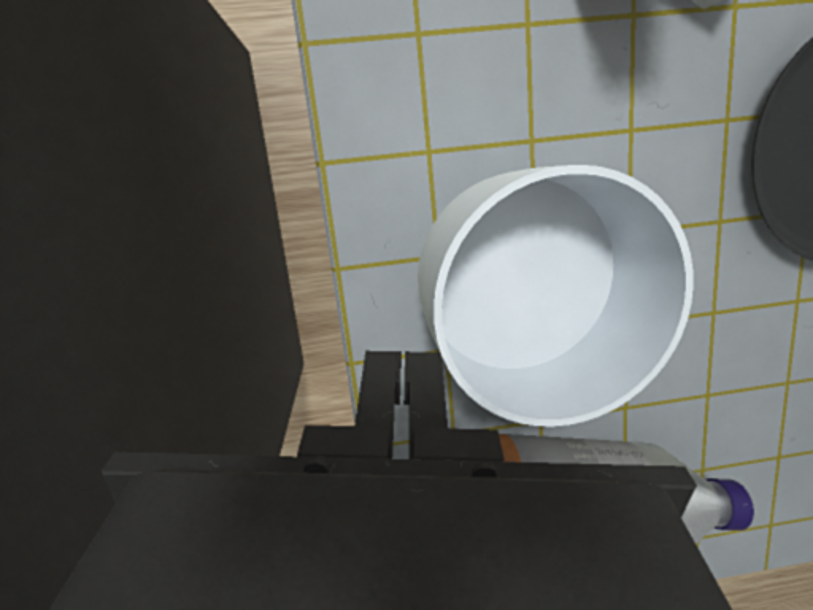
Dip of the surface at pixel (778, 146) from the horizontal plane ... 0 deg
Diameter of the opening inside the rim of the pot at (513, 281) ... 114 millimeters
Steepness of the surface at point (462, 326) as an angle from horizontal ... 0 deg
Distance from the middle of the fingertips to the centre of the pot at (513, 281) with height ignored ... 81 millimeters
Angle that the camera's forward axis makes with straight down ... 16 deg
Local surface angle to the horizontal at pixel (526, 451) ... 78 deg
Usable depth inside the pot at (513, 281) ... 61 millimeters
